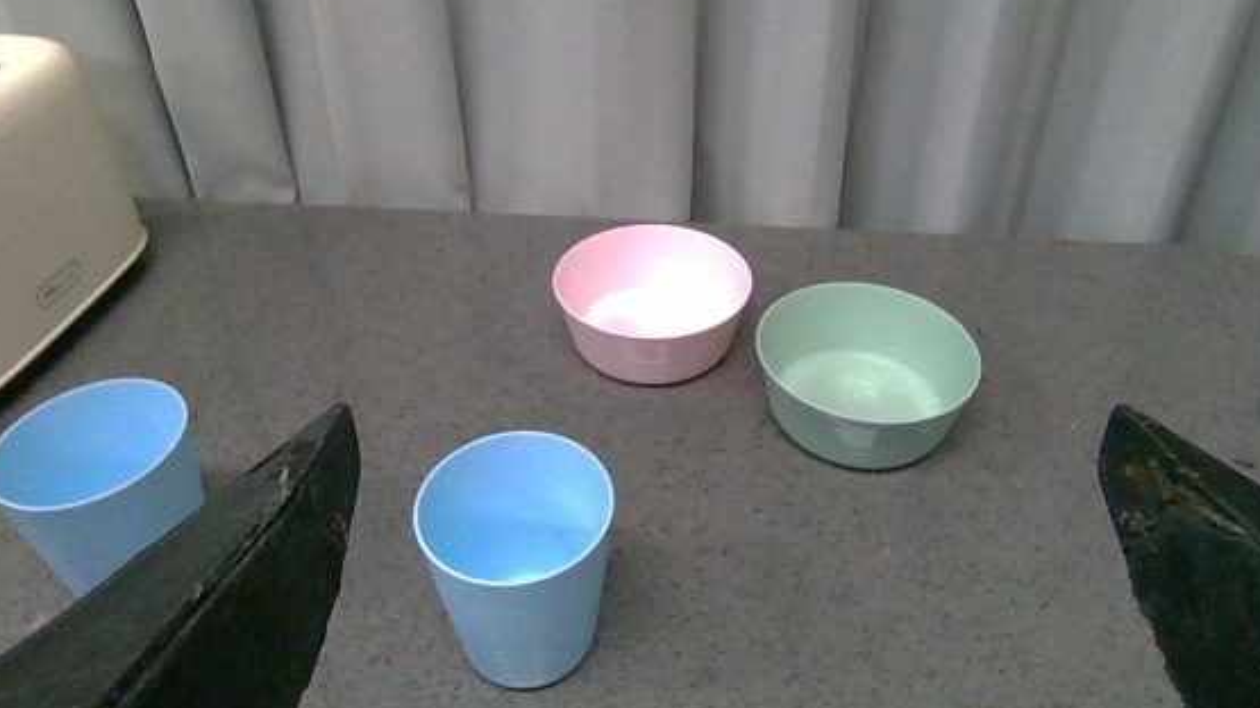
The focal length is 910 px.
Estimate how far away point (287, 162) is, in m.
0.720
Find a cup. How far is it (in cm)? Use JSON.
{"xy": [516, 509], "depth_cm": 39.7}
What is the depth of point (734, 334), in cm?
57.2
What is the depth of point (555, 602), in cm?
33.3
